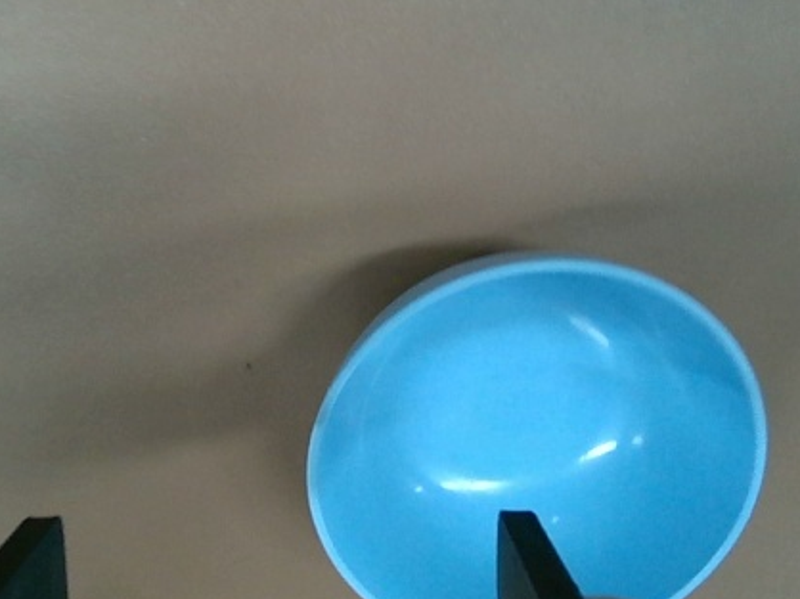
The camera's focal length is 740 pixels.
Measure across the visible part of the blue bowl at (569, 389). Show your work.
Real size ≈ 13.1 cm
Opposite edges: (310, 502), (757, 387)
Size in the image = √((757 - 310)² + (502 - 387)²) = 462 px
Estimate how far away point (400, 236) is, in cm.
25.0
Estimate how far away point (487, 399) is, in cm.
25.9
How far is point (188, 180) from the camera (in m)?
0.245
